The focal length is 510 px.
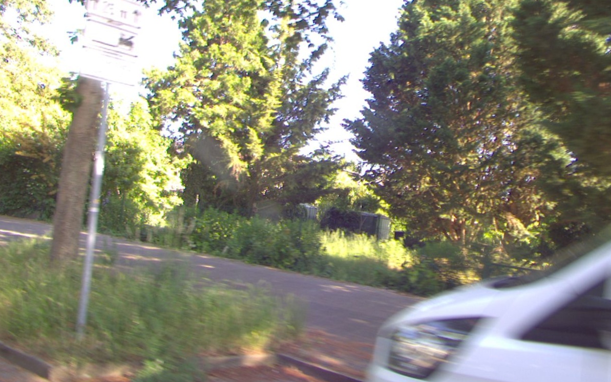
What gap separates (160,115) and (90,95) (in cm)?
1498

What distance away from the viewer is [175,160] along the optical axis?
21309 mm

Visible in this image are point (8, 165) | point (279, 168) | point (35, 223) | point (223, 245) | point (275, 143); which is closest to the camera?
point (223, 245)

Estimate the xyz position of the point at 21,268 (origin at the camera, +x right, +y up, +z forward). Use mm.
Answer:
(-3116, -825, 5651)

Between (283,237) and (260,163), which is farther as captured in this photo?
(260,163)

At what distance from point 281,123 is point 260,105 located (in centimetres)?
304

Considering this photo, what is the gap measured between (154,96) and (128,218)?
28.0ft

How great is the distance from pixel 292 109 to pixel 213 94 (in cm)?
326

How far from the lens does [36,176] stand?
15.7 m

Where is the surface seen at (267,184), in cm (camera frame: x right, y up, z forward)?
(-149, 23, 2005)

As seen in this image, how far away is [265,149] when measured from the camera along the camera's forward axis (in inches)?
775

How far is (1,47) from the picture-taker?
2164cm

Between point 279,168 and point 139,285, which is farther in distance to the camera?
point 279,168

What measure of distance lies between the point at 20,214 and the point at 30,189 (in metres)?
1.04

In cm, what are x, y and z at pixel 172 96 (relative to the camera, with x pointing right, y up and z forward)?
(-541, 372, 2119)

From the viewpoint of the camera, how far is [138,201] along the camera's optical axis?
17.4 meters

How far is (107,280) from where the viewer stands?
21.5ft

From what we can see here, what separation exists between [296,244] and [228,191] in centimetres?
1138

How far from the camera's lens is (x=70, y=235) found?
5.99 metres

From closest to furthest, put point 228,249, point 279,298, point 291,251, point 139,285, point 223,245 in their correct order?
point 139,285 → point 279,298 → point 291,251 → point 228,249 → point 223,245

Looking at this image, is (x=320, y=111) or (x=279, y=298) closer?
(x=279, y=298)

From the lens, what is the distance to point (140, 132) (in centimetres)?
1967

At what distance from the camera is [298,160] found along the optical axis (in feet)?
68.3
